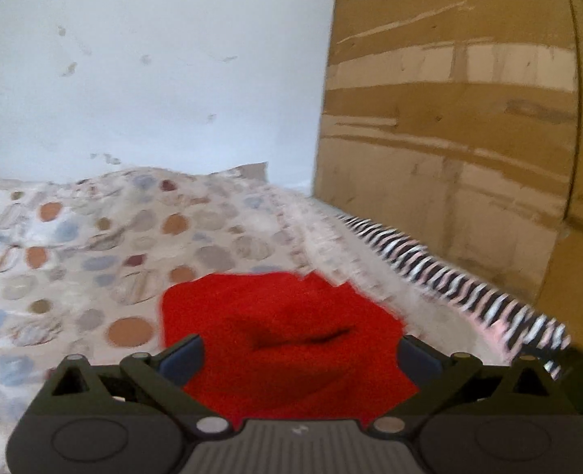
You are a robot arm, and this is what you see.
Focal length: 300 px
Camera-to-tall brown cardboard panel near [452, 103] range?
~0.814m
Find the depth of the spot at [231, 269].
~0.494m
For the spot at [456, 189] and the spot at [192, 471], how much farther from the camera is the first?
~0.803m
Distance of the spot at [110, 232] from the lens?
~0.519m
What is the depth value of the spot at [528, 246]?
~0.618m
